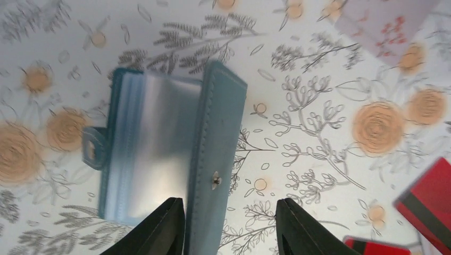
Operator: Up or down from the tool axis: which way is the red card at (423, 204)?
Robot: down
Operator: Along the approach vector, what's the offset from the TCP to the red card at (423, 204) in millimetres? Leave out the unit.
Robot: 64
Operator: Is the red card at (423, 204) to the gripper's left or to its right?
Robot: right
